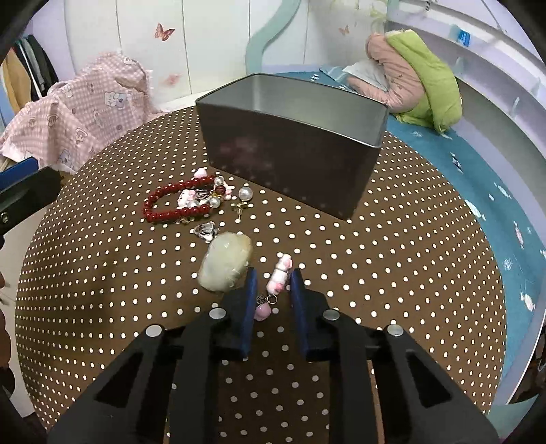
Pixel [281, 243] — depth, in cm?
Approximately 14.6 centimeters.
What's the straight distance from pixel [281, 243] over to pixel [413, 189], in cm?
Roughly 15.1 centimeters in a straight line.
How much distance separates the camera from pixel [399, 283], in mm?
That's 126 millimeters.
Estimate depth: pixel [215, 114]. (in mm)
Roughly 141 millimeters from the viewpoint.
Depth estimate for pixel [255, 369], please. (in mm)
It's about 98 millimeters away.
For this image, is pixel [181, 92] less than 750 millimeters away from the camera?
nope
